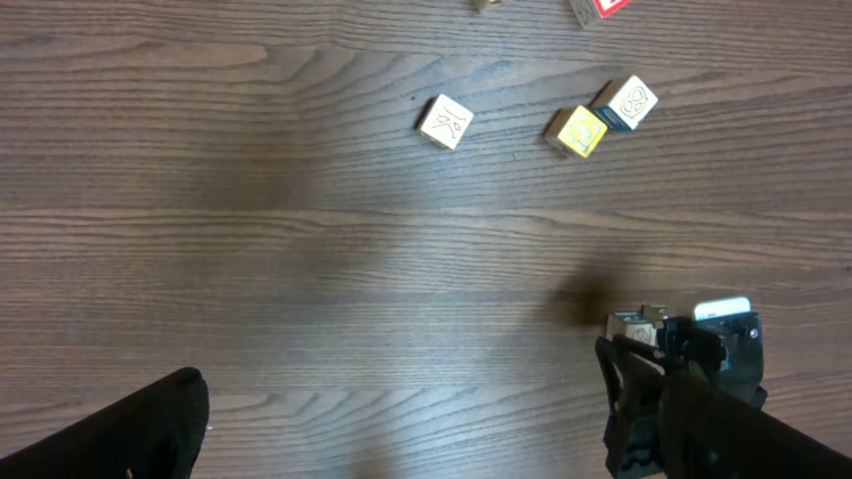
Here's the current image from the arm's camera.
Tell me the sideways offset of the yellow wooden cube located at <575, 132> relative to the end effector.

Probably 0.11 m right.

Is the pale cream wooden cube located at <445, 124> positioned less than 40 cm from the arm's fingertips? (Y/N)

Y

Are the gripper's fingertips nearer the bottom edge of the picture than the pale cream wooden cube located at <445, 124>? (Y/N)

Y.

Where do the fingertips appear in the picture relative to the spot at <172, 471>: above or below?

In the picture, the fingertips are above the spot at <172, 471>.

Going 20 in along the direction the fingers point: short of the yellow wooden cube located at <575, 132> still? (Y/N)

N

